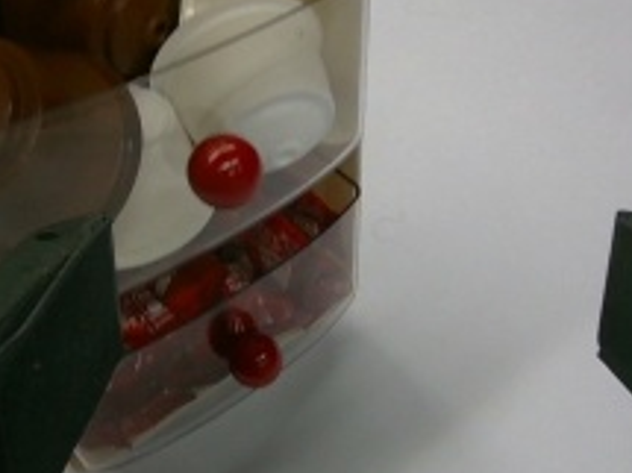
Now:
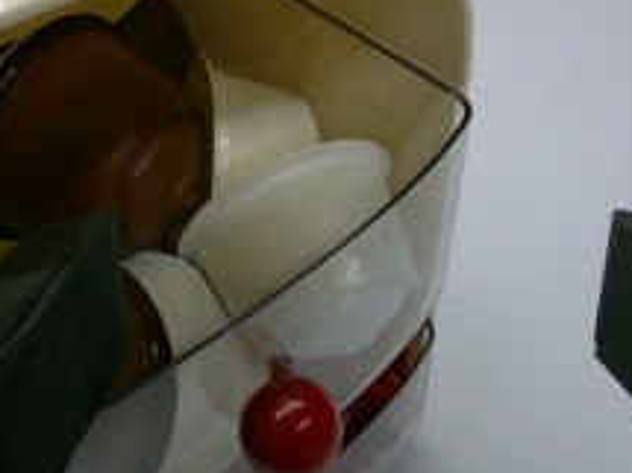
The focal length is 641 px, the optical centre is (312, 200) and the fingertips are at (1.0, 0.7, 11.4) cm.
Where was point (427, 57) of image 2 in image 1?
out of view
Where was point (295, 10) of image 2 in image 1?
out of view
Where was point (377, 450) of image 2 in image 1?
[315, 312]
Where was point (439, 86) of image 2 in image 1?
out of view
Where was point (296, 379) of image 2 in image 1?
[227, 134]
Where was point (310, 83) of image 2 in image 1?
out of view
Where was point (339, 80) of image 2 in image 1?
out of view
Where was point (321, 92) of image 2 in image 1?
out of view
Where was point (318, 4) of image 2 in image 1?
out of view
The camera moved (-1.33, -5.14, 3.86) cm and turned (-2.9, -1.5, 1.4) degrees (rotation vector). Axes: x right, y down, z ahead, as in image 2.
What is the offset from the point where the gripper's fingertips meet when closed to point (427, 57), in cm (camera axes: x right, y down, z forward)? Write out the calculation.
Same point in image 1: out of view, so can't triangulate
Depth ≈ 12.5 cm
Right of the camera = (x − centre x) × depth / focal length = (427 − 312) × 12.5 / 641 = 2.2 cm
Down from the camera = (y − centre y) × depth / focal length = (57 − 200) × 12.5 / 641 = -2.8 cm
From the fingertips = (right, down, depth) − fingertips = (2.2, -2.8, 12.5) − (1.0, 0.7, 11.4) = (1.2, -3.5, 1.1) cm
Between the fingers? no
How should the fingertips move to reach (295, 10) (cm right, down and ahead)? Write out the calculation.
Same point in image 1: out of view, so can't triangulate
Depth ≈ 14.8 cm
Right of the camera = (x − centre x) × depth / focal length = (295 − 312) × 14.8 / 641 = -0.4 cm
Down from the camera = (y − centre y) × depth / focal length = (10 − 200) × 14.8 / 641 = -4.4 cm
From the fingertips = (right, down, depth) − fingertips = (-0.4, -4.4, 14.8) − (1.0, 0.7, 11.4) = (-1.4, -5.1, 3.4) cm
Between the fingers? no
